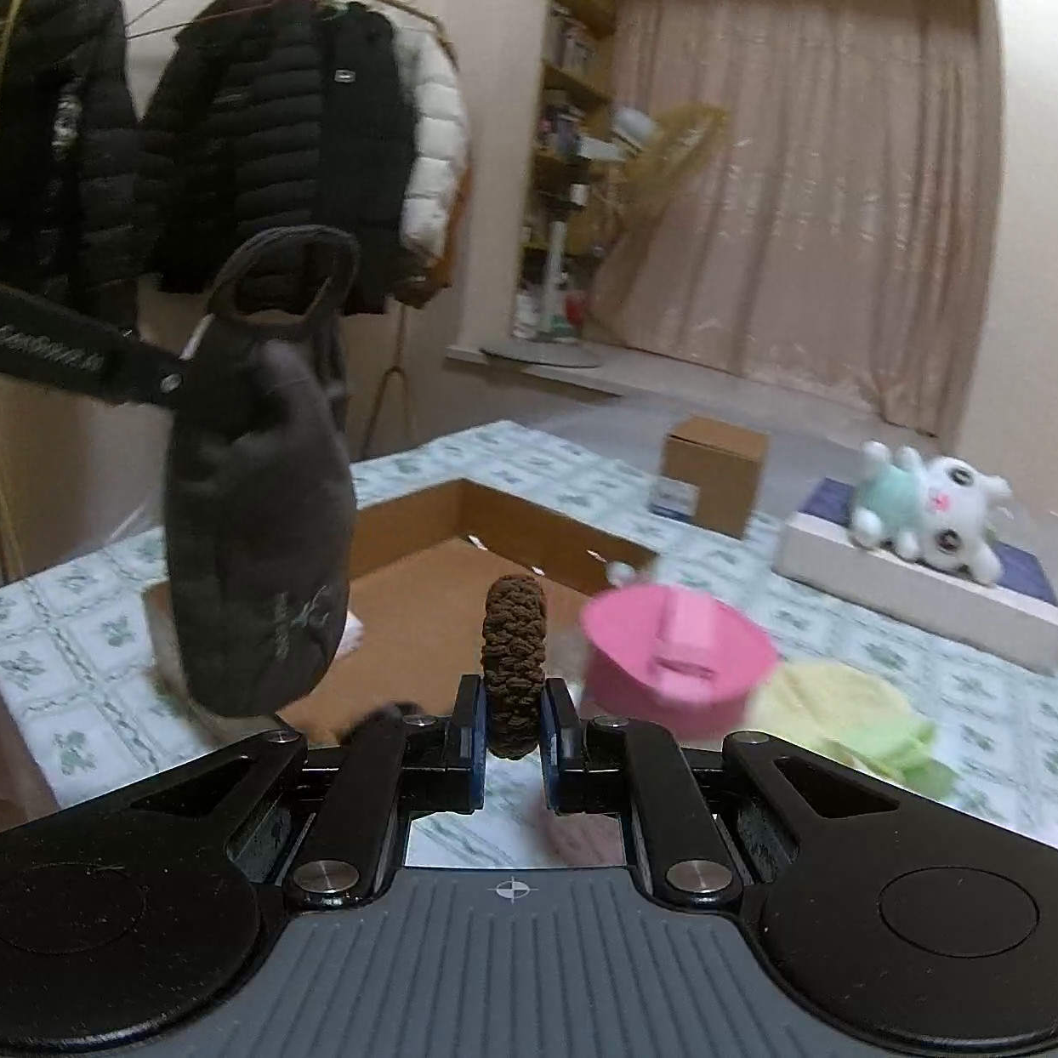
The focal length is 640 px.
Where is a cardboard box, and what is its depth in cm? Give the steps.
Pixel: (718, 457)
Endpoints: (662, 458), (758, 488)
Span in pixels = sqrt((758 - 662)**2 + (488 - 458)**2) = 101 px
Actual span ~ 12.3 cm
Distance = focal length * actual span / span in pixels = 640 * 12.3 / 101 = 77.9 cm
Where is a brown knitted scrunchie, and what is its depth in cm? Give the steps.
Pixel: (514, 606)
Endpoints: (482, 665), (542, 667)
Span in pixels = sqrt((542 - 482)**2 + (667 - 665)**2) = 60 px
Actual span ~ 1.3 cm
Distance = focal length * actual span / span in pixels = 640 * 1.3 / 60 = 13.9 cm
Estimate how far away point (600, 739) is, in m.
0.097
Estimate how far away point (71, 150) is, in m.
0.689
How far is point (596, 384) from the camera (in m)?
1.712
